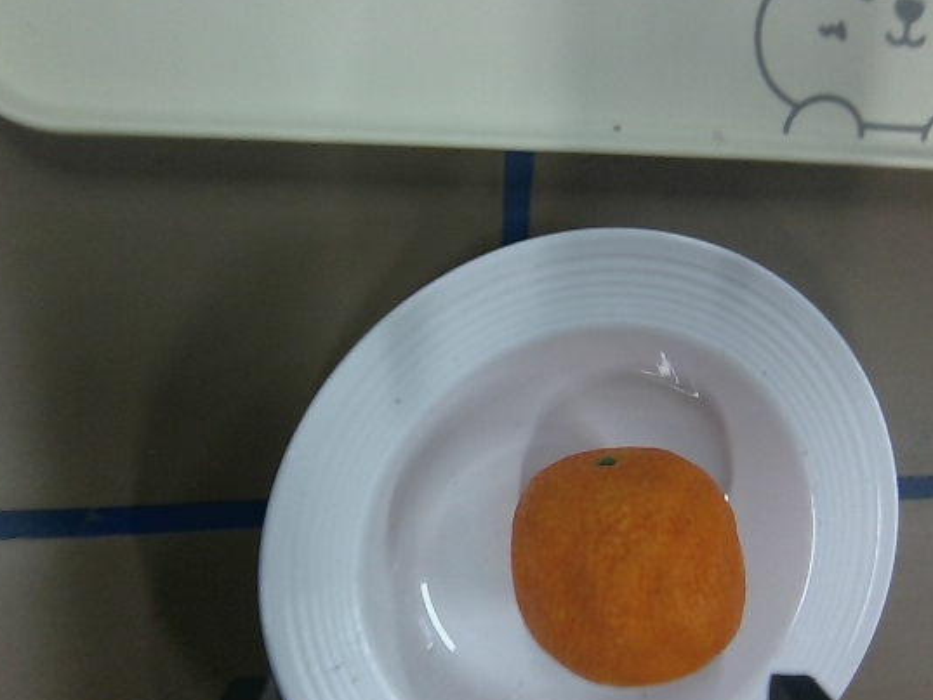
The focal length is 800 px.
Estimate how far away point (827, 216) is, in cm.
32.0
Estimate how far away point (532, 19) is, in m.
0.28
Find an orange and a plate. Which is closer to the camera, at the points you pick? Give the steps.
Orange: pixel (626, 541), depth ~ 25.1 cm
Plate: pixel (563, 344), depth ~ 28.4 cm
Compare the depths: 25.1 < 28.4
Closer: orange
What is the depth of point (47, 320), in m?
0.27
